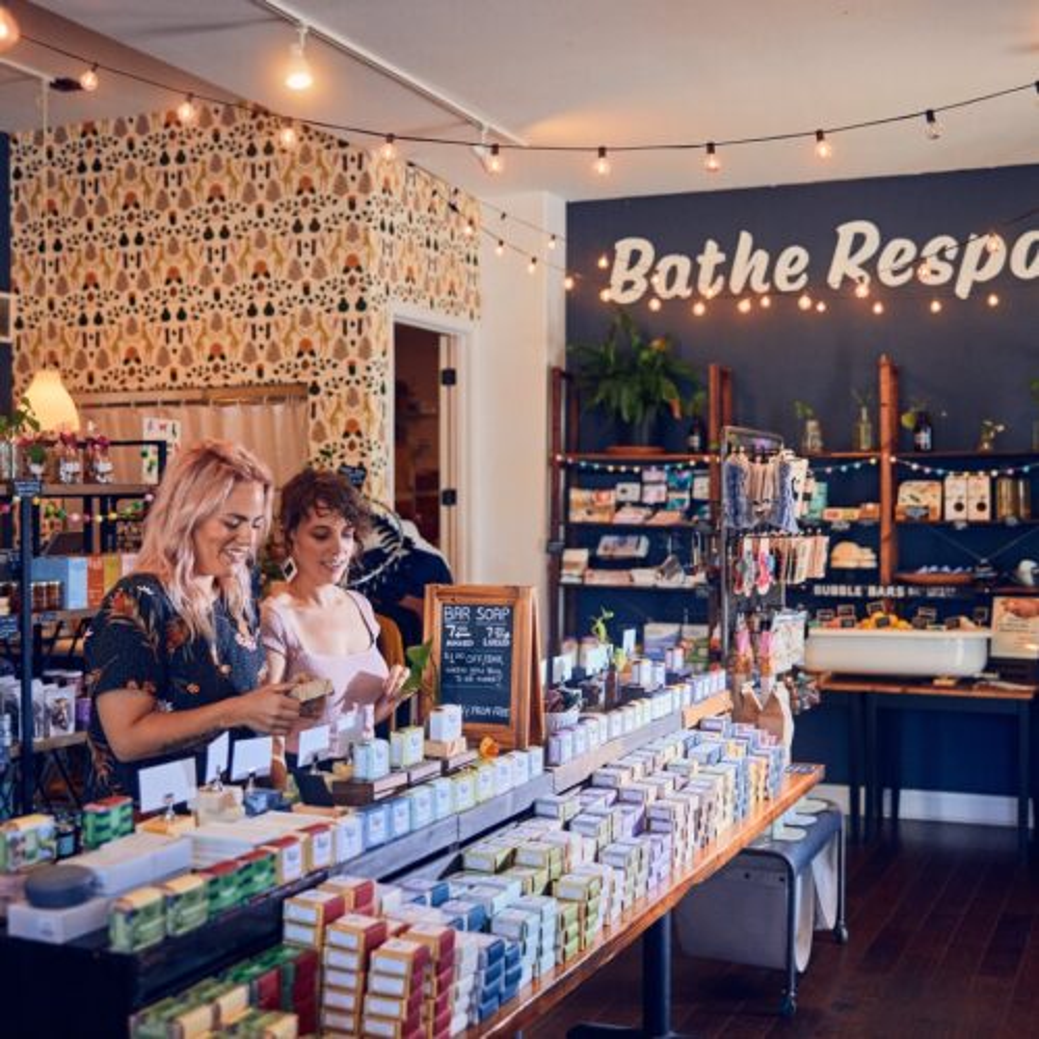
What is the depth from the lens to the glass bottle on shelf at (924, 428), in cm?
738.9
